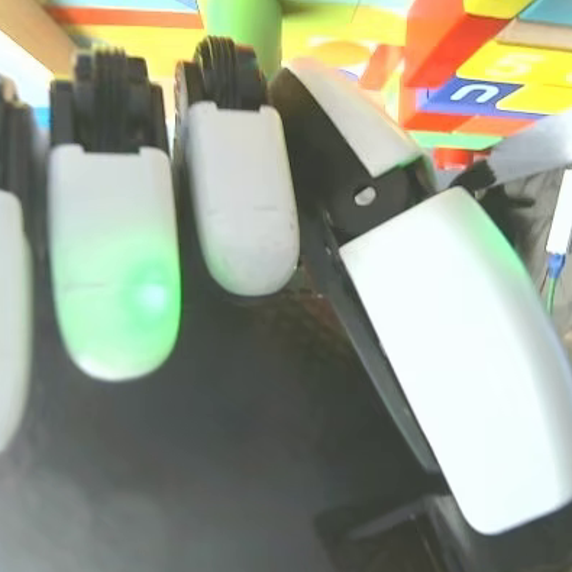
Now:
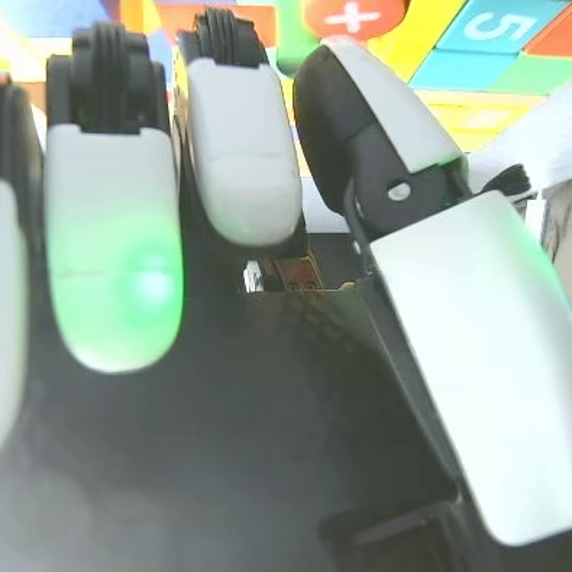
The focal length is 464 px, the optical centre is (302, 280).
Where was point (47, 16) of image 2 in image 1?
out of view
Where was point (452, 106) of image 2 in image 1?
[565, 50]
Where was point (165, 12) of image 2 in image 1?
out of view
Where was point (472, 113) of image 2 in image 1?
out of view
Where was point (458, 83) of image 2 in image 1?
out of view
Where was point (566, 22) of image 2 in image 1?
out of view
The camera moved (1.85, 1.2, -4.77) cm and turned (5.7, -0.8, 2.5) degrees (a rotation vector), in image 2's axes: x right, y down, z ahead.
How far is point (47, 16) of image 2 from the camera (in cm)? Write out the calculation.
Match in image 1: out of view, so can't triangulate
Estimated depth ~ 12.7 cm
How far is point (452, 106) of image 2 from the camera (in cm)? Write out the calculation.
Match in image 1: (565, 50)
Lens distortion: too large to triangulate
Estimated depth ~ 19.6 cm
